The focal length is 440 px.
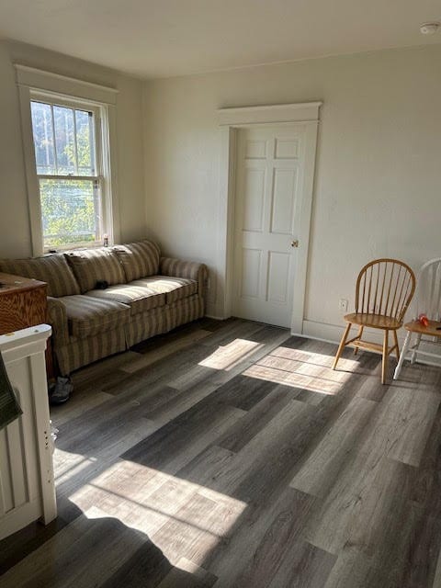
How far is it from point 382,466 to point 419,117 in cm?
263

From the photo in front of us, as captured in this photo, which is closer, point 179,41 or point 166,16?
point 166,16

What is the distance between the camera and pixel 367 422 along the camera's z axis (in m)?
2.79

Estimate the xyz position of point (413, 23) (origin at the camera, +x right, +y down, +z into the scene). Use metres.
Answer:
(1.26, -1.76, 2.86)

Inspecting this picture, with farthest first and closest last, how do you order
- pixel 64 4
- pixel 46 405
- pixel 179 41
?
1. pixel 179 41
2. pixel 64 4
3. pixel 46 405

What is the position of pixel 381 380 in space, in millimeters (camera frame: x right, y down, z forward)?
(1234, 664, 3355)

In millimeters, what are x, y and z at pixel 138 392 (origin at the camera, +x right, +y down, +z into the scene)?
(-587, 705, 3131)

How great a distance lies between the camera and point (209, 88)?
4.32 metres

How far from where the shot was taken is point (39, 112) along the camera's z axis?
3799 mm

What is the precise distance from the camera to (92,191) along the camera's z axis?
4.44 metres

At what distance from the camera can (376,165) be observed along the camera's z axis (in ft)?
12.0

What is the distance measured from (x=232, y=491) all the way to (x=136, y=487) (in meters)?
0.48

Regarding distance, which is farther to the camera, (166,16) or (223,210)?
(223,210)

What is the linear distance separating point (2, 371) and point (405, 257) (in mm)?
3200

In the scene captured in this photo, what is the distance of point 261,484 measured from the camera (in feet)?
7.23

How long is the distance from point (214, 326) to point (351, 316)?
5.01 feet

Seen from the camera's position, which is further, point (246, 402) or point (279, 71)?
point (279, 71)

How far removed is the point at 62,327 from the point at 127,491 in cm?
146

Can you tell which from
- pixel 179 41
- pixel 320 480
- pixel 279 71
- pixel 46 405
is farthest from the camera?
pixel 279 71

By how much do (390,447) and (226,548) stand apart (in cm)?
121

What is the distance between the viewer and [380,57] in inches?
136

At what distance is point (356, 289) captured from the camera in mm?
3723

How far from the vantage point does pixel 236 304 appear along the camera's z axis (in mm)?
4816
